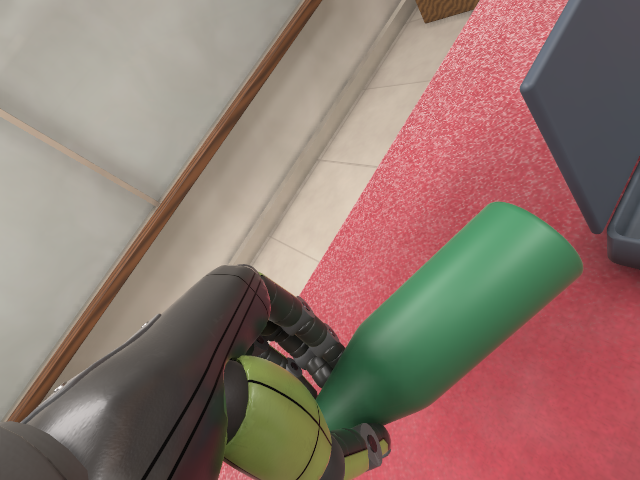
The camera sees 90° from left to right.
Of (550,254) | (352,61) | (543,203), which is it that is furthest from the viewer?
(352,61)

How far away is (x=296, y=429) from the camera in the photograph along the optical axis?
0.305 feet

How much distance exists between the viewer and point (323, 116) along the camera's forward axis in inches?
84.04

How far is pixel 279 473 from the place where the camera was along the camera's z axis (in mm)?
92

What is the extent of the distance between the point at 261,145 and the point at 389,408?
192.5 cm

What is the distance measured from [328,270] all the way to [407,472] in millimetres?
266

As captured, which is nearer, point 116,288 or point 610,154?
point 610,154

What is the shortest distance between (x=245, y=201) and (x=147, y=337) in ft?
6.317

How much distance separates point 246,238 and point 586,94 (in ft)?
6.207

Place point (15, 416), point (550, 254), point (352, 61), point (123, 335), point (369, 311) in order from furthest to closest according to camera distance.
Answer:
point (352, 61)
point (123, 335)
point (15, 416)
point (369, 311)
point (550, 254)

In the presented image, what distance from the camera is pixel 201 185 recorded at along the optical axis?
5.791 feet

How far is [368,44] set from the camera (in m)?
2.205

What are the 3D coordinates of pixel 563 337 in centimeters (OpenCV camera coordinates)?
(21.3, 8.5, 27.8)

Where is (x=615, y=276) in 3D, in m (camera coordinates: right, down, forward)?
(0.257, 0.032, 0.276)

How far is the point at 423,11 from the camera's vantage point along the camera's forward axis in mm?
2026

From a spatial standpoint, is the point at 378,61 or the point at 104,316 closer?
the point at 104,316

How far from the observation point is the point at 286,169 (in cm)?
206.8

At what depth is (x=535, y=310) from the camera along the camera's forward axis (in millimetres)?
142

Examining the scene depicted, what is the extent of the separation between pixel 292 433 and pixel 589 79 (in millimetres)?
264

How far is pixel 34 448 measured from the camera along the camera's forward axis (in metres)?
0.053

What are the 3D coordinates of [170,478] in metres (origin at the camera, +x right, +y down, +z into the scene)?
(-0.029, 0.046, 0.062)

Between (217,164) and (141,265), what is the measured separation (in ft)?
2.230
